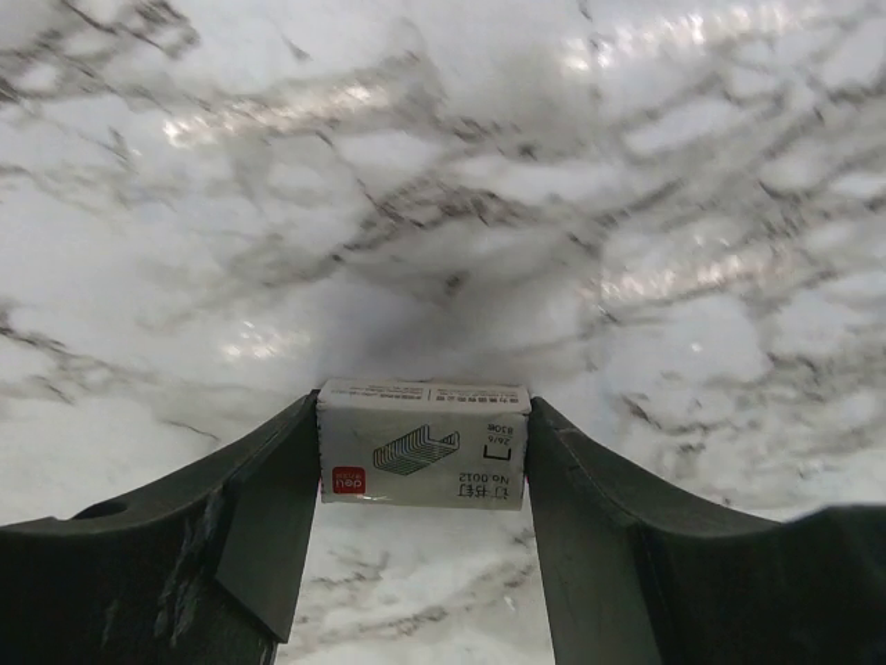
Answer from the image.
I'd like the real length of the staple box at <422, 446>, please. A rough figure will do. Say it as you would aloud. Five centimetres
Can you tell whether the staple box at <422, 446> is broader than 5.2 centimetres? Yes or no? No
